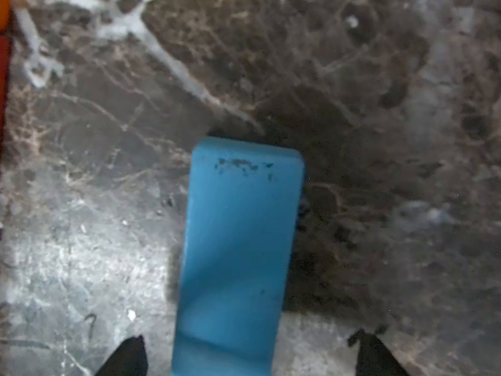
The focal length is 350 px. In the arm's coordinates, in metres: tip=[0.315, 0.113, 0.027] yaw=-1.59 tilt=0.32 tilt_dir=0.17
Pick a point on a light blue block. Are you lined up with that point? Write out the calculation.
Light blue block: pixel (236, 267)
Where the gripper would land: (247, 349)
Offset right in the picture ≈ -0.003 m
Offset up in the picture ≈ 0.023 m
Picture right, in the arm's axes = (cos(yaw), sin(yaw)) = (cos(-1.59), sin(-1.59)) = (-0.019, -1.000)
Picture up, in the arm's axes = (-sin(yaw), cos(yaw)) = (1.000, -0.019)
Move = offset right × picture right + offset up × picture up = -0.003 × (-0.019, -1.000) + 0.023 × (1.000, -0.019) = (0.023, 0.003) m
Target = tip + move = (0.315, 0.113) + (0.023, 0.003) = (0.338, 0.116) m
Length of the move = √(0.023² + 0.003²) = 0.023 m
Lined up (within 0.02 m)? 0.023 ≥ 0.02, so no
